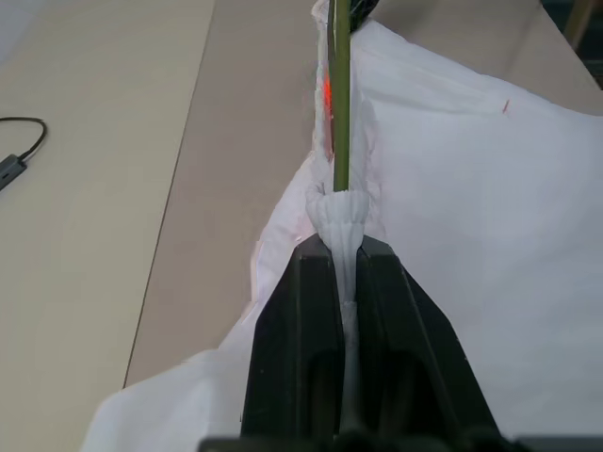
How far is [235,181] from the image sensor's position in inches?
12.75

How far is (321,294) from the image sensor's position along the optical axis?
0.066 m

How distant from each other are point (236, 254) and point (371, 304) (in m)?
0.228

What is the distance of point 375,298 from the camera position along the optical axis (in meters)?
0.066

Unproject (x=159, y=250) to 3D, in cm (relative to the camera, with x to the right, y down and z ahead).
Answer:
(-11.8, 1.9, 30.7)

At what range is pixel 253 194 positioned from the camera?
1.017 ft

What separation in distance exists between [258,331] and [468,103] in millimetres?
293

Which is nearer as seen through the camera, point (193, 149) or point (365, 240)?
point (365, 240)

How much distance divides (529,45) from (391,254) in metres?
0.376

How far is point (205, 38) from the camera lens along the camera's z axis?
0.488 m

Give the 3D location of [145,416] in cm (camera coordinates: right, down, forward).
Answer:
(-8.8, 10.7, 20.7)

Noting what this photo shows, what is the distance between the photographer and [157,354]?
0.847 feet

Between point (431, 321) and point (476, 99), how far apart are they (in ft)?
0.930

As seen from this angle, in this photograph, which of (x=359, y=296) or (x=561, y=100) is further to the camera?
(x=561, y=100)

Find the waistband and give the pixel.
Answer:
(338, 209)

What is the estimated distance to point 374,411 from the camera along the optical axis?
0.213ft

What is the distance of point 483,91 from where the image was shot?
294 mm

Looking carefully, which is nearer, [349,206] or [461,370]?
[461,370]
